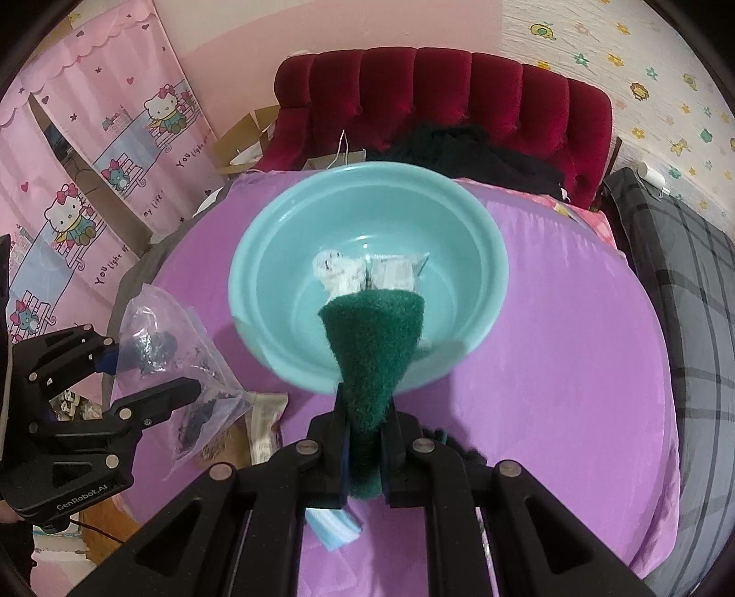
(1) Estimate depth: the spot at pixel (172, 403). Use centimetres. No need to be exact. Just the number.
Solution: 12
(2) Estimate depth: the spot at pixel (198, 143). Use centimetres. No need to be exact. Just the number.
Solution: 105
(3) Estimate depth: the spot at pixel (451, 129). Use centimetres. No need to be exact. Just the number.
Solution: 64
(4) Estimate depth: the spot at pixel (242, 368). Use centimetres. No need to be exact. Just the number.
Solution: 32
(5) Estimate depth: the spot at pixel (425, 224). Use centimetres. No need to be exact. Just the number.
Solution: 32
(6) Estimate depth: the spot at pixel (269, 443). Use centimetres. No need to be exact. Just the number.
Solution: 25
